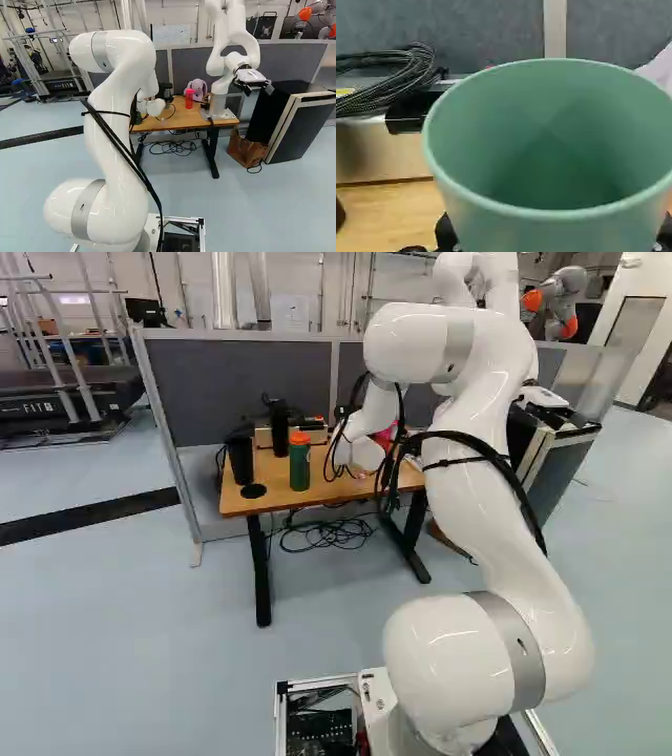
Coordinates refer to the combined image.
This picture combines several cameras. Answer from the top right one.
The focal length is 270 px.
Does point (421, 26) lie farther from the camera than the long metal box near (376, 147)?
yep

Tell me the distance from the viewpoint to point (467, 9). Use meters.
roughly 0.493 m

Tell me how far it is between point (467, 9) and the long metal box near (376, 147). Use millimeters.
roughly 279 mm

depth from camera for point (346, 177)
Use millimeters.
roughly 399 mm

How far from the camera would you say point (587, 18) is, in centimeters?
roughly 48.9 cm

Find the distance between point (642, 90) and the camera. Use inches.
roughly 3.4 in

